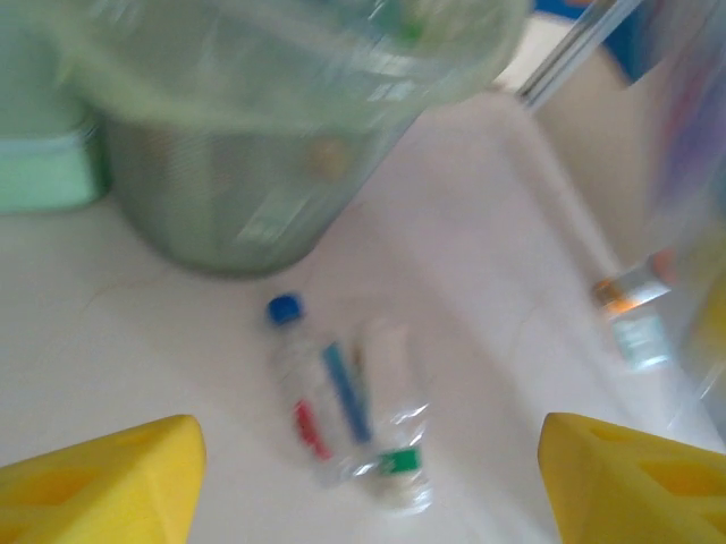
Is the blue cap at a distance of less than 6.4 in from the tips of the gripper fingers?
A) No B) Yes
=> A
